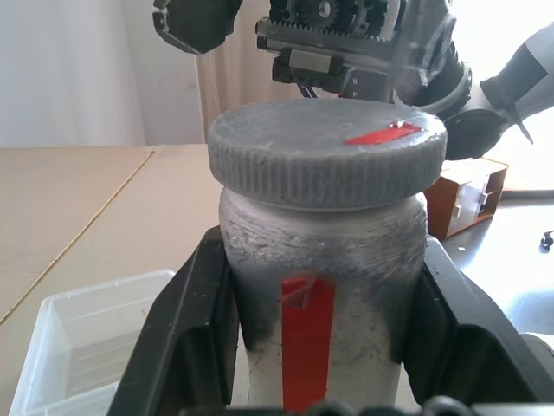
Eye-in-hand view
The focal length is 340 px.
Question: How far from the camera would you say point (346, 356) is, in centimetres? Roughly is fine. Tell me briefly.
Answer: Its depth is about 7 cm.

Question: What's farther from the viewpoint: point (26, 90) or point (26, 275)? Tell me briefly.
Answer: Probably point (26, 90).

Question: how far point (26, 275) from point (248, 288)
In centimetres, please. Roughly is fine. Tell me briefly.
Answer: Approximately 36 cm.

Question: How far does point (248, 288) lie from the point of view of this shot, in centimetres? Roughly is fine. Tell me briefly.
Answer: That's 7 cm.

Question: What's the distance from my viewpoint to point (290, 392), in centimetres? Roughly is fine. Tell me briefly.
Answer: Somewhere near 7 cm.

